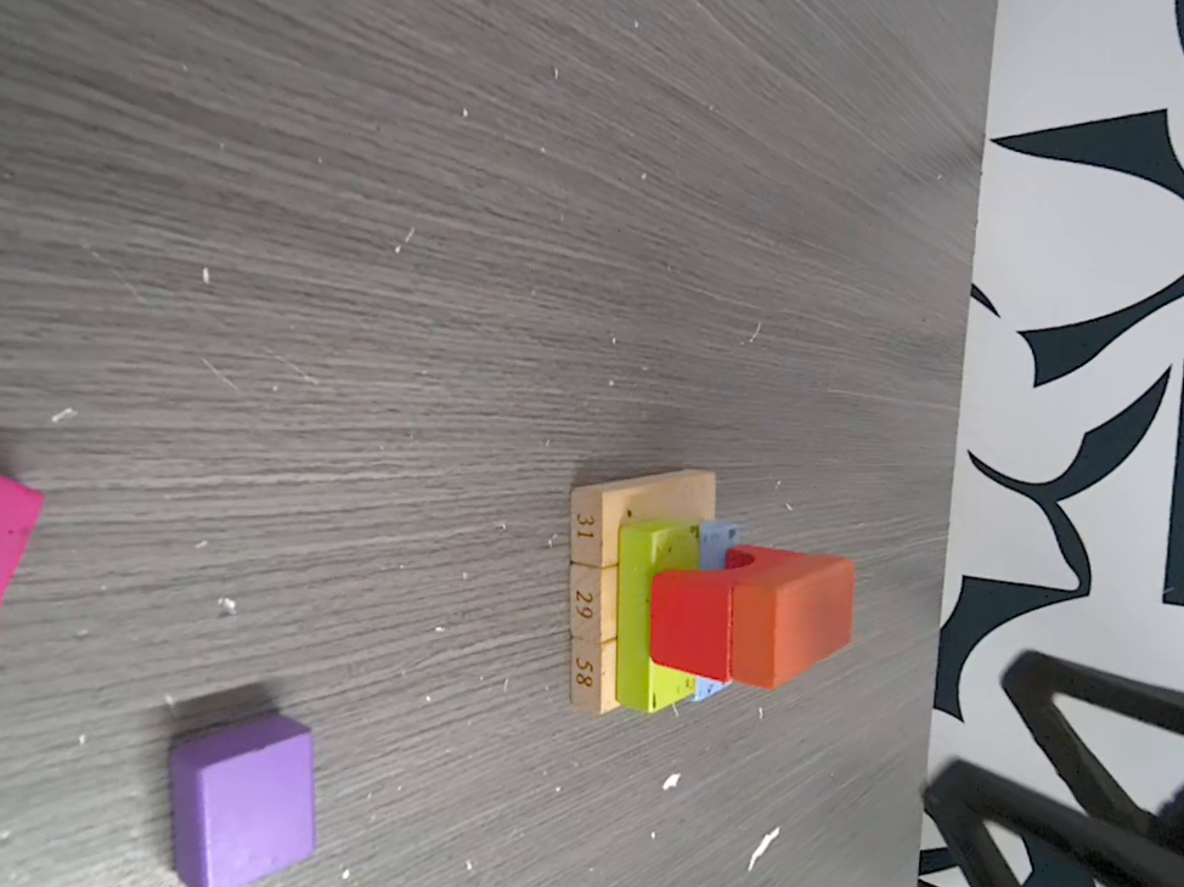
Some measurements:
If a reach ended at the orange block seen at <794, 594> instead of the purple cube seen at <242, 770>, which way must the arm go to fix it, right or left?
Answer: left
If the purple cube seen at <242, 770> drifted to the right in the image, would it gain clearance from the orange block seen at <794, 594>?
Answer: no
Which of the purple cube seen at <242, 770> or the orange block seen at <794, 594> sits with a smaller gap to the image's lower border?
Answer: the purple cube
